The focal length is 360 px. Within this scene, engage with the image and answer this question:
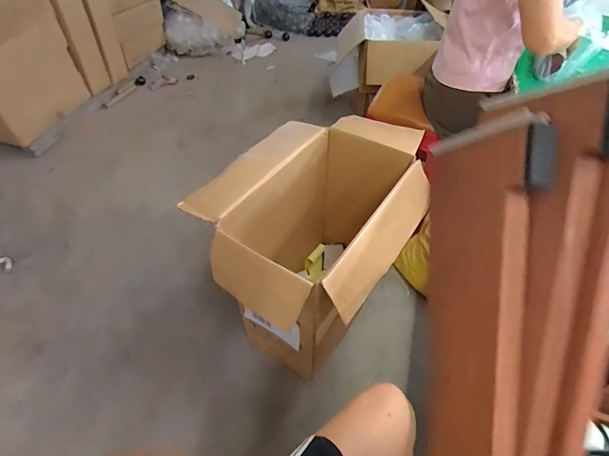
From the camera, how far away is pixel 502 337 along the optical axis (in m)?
0.184

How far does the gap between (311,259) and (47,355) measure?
0.870 meters

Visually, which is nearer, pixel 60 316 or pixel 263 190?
pixel 263 190

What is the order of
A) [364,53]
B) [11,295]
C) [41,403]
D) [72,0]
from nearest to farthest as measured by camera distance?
[41,403] < [11,295] < [364,53] < [72,0]

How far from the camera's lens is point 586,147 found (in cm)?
16.4

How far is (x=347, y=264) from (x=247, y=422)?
678mm

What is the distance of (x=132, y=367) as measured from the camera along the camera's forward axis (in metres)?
1.092

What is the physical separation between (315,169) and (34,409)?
3.565 feet

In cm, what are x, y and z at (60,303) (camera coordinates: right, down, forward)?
(-92.7, 28.9, 135.3)

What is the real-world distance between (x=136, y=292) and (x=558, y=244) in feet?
4.606

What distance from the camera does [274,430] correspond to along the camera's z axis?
1.045 metres

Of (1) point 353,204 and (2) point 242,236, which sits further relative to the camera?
(1) point 353,204

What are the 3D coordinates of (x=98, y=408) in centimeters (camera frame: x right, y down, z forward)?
(-61.3, 53.9, 106.0)

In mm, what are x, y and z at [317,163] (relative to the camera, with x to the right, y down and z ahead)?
(39, -191, 1045)

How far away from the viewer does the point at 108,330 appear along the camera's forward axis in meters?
1.118

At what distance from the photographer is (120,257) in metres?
1.585

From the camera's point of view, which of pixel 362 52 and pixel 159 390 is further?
pixel 362 52

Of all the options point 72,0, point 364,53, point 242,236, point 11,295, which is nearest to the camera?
point 242,236

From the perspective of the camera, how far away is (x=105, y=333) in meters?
1.115

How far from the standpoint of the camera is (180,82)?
2.433 meters

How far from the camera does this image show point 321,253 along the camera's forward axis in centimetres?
133.6

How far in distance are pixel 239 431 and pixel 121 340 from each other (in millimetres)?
454

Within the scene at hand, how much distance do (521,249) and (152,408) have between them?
3.880ft
